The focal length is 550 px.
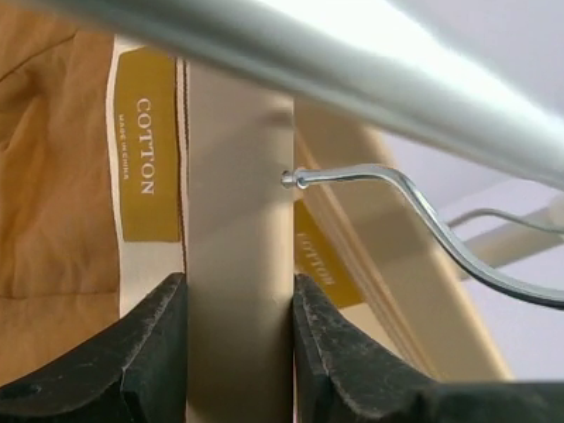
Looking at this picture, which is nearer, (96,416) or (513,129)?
(96,416)

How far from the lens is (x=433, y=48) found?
90mm

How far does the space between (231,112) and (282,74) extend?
0.055m

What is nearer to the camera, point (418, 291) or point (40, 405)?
point (40, 405)

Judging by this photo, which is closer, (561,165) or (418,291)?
(561,165)

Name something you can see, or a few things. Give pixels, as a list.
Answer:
- hanger (237, 160)
- wire hook (488, 275)
- mustard label (145, 143)

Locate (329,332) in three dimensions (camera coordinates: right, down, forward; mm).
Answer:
(8, 22, 99)

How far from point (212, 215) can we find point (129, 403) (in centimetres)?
5.5

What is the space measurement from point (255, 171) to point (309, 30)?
0.058 metres

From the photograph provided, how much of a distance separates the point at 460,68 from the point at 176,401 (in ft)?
0.284

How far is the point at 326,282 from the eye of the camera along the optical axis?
264 mm

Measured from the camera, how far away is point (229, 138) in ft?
0.409

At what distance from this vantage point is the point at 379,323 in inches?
9.96

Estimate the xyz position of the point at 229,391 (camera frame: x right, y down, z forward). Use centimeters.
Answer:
(-1.2, 4.0, 12.3)

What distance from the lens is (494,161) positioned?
12.8 cm

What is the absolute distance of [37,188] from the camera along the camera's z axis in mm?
249

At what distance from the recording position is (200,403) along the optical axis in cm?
12.4

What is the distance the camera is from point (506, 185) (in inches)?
29.51
